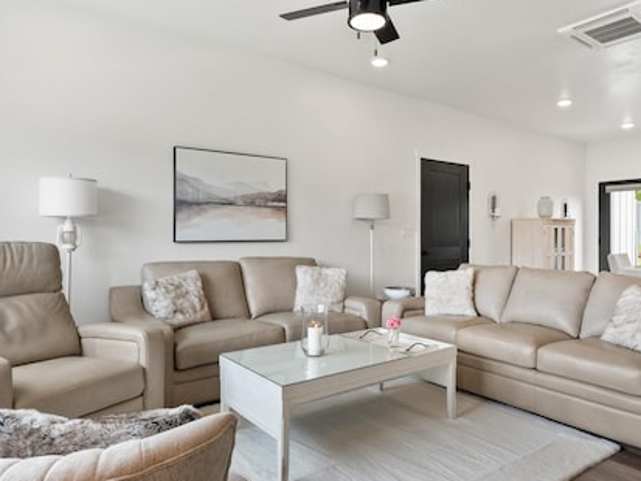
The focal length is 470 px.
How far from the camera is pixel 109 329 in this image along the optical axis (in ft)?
9.32

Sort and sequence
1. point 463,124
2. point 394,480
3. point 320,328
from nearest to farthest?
point 394,480 < point 320,328 < point 463,124

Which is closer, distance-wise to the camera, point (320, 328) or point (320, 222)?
point (320, 328)

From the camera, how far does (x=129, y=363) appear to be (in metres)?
2.67

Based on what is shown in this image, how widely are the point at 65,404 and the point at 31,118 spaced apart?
209cm

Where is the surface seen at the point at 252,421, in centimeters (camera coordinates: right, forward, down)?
(-34, 243, 93)

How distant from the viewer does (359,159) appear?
199 inches

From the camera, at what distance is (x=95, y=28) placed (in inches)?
143

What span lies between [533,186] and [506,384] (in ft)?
15.8

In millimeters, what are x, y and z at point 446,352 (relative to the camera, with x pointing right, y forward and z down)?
(777, 2790, 691)

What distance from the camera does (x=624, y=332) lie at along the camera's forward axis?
2.60 meters

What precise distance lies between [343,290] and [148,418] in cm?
303

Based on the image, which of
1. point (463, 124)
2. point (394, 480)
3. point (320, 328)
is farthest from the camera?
point (463, 124)

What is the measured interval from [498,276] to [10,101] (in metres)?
3.74

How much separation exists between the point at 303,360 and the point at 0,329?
1636 mm

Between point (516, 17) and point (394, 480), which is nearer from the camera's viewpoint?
point (394, 480)

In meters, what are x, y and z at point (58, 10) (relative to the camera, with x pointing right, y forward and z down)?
(-1.81, 3.51, -1.61)

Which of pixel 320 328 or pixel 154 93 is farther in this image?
pixel 154 93

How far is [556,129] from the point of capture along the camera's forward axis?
6795 millimetres

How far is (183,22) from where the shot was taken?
371 centimetres

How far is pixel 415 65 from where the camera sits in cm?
442

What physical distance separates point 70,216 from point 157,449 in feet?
9.31

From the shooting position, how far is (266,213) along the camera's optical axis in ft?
14.4
